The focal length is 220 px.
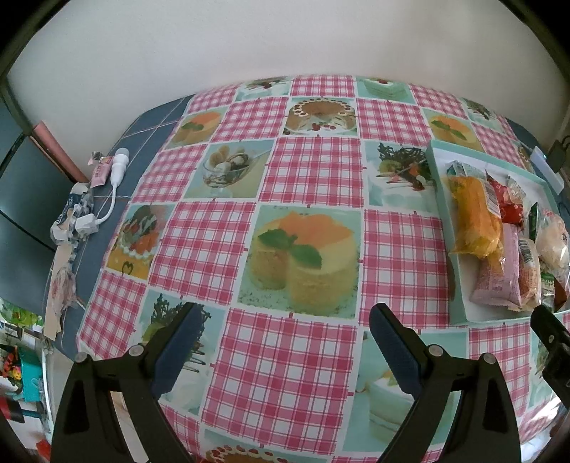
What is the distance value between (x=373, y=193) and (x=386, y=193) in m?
0.02

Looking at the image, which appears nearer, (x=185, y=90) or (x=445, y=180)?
(x=445, y=180)

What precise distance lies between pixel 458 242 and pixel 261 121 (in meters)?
0.33

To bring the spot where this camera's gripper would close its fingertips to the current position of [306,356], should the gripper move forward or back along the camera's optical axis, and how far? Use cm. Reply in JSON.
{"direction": "forward", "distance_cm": 3.8}

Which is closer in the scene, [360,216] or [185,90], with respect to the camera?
[360,216]

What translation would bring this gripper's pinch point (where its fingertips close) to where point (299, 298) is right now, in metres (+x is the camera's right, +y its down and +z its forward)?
(0.015, 0.014, 0.063)

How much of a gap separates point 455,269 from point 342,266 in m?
0.11

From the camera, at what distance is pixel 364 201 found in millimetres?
227

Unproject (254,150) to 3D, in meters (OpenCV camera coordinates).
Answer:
(-0.043, -0.136, 0.294)

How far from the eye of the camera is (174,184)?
29.9cm

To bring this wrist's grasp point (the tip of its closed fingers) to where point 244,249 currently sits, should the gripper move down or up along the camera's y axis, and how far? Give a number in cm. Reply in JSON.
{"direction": "up", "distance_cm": 3.0}

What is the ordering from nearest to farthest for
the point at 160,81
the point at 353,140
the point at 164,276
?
the point at 164,276 → the point at 353,140 → the point at 160,81

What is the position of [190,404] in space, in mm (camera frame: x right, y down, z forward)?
(-92, 157, 158)

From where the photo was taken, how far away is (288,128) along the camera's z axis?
1.001 feet

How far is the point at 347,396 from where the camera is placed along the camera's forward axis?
14.5 centimetres

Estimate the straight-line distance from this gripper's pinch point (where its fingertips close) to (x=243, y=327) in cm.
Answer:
8.1

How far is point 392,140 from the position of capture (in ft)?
0.85

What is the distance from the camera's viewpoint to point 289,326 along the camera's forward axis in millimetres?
184

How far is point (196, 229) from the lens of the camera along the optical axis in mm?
249

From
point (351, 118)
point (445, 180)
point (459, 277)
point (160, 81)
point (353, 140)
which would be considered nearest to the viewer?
point (459, 277)

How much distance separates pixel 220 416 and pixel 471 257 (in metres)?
0.30

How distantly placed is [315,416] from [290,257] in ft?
0.50

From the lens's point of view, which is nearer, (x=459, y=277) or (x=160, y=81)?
(x=459, y=277)

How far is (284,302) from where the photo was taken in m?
0.20

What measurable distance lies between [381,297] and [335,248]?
0.213 ft

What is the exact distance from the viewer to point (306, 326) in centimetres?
18.2

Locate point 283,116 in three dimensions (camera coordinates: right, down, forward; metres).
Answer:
(-0.001, -0.213, 0.322)
